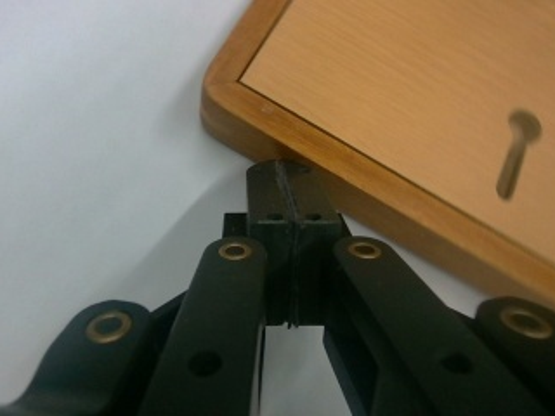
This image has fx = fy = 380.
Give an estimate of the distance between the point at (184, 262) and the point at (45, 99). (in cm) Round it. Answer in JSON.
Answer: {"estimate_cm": 6}
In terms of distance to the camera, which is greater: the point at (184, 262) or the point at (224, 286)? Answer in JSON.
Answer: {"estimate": "point at (184, 262)"}
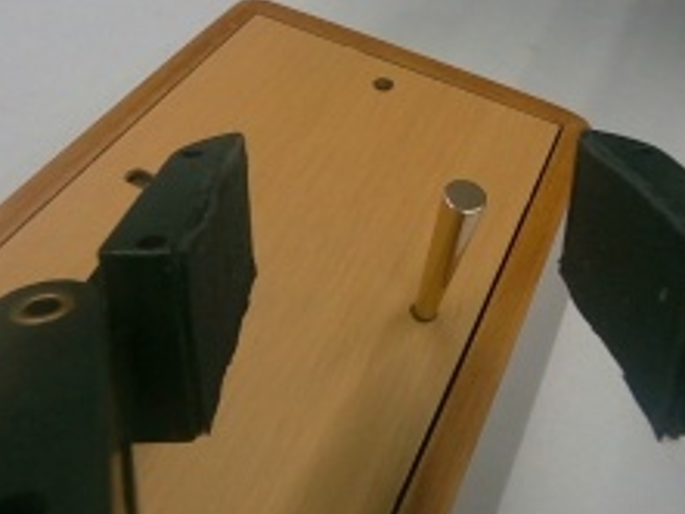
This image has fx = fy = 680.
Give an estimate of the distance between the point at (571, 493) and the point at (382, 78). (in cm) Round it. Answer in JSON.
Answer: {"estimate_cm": 15}
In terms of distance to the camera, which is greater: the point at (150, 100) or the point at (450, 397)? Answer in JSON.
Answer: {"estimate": "point at (150, 100)"}
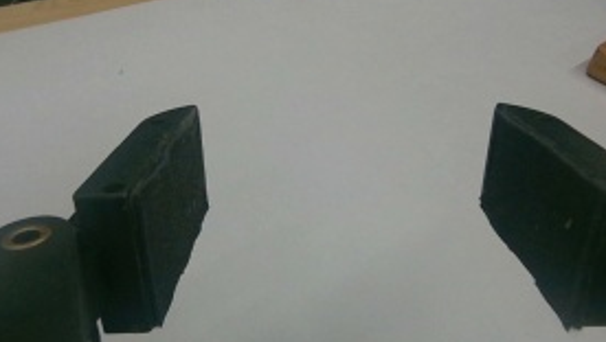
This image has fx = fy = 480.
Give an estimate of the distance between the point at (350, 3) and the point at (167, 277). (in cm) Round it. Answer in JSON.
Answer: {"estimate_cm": 40}
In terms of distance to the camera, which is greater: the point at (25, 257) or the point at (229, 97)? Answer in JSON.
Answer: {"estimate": "point at (229, 97)"}
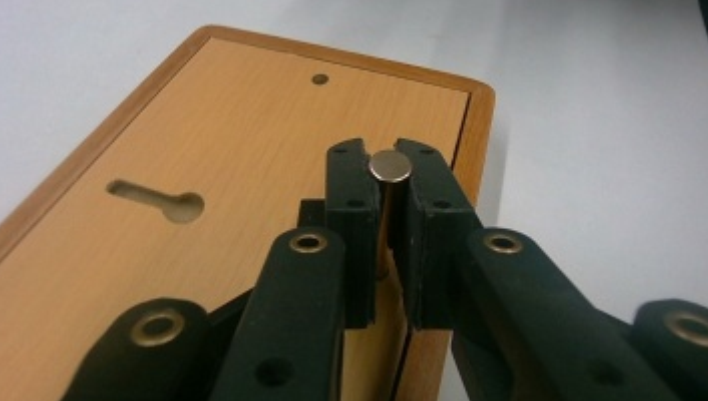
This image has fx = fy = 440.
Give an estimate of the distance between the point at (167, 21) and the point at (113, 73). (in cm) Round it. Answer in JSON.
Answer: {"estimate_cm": 5}
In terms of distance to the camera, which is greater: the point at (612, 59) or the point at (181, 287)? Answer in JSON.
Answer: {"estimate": "point at (612, 59)"}
